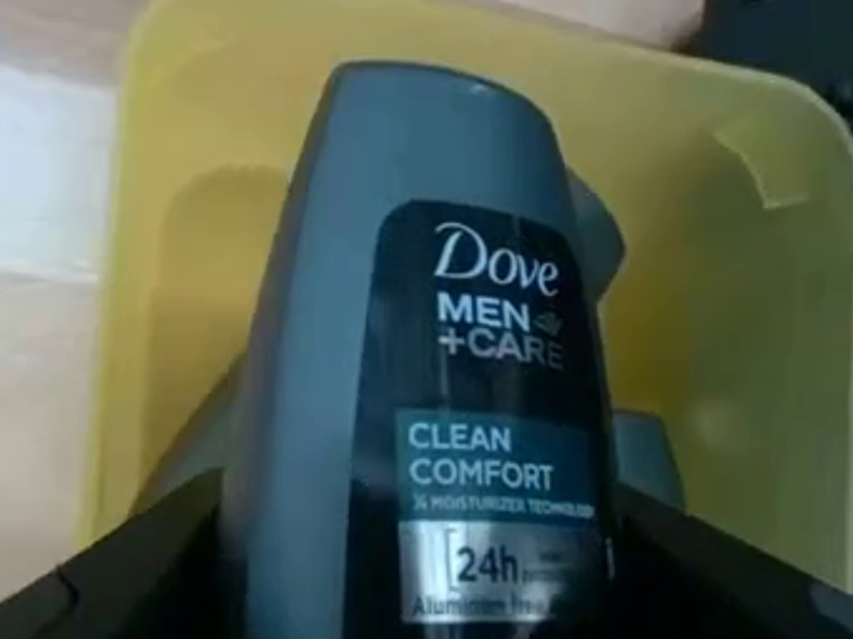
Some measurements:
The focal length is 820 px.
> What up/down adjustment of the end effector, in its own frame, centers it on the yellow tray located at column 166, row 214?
0.024 m up
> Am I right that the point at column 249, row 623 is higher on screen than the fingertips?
no
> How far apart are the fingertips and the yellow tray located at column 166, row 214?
approximately 0.097 m
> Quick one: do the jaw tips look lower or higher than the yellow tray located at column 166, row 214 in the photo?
lower
